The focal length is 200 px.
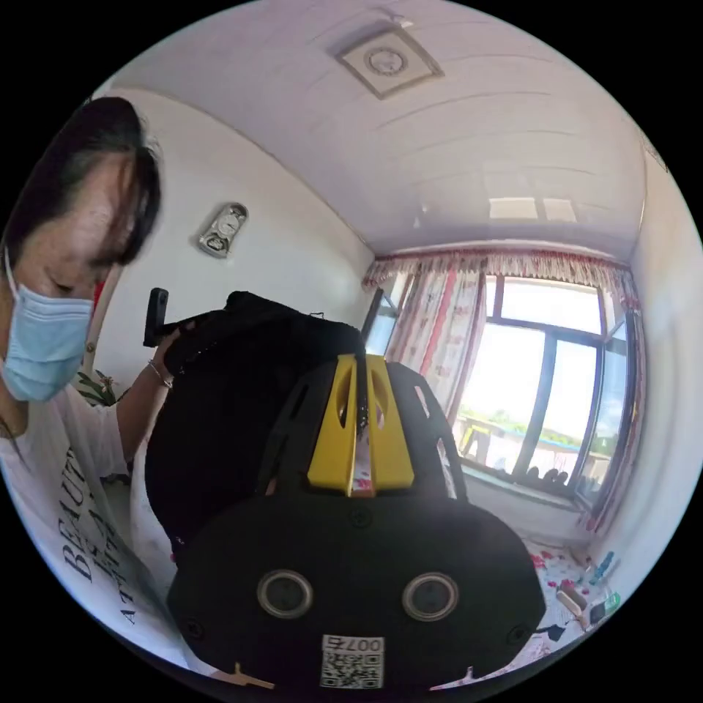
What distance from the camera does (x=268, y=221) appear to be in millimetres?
1627

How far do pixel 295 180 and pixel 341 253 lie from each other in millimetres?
1026

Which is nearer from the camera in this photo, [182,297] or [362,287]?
[182,297]

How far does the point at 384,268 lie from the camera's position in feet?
8.456

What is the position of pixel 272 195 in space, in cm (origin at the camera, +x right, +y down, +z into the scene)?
(-78.4, -158.1, 154.6)

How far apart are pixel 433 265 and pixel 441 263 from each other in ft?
0.336

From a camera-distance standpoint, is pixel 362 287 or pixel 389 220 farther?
pixel 362 287

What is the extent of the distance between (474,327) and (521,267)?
0.916 m

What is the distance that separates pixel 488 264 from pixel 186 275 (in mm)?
3005

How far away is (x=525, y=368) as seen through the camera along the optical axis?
1.706 meters

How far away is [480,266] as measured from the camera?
1.959m

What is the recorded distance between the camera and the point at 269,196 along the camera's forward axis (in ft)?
5.030

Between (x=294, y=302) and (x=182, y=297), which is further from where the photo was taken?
(x=294, y=302)

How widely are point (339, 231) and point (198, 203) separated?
5.240 feet

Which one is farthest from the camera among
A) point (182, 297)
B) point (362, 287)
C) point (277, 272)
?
point (362, 287)

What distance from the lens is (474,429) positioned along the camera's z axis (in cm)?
190.3

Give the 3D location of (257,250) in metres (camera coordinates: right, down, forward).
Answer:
(-0.891, -1.014, 1.656)

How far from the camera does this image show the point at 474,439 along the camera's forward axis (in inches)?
73.91

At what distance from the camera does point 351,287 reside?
2583 millimetres

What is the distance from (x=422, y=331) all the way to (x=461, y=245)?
120.7 centimetres

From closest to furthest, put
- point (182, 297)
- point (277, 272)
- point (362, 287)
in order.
point (182, 297) → point (277, 272) → point (362, 287)

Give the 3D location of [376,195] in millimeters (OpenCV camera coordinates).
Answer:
(244, -1647, 1692)

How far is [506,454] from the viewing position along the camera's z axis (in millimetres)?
1628
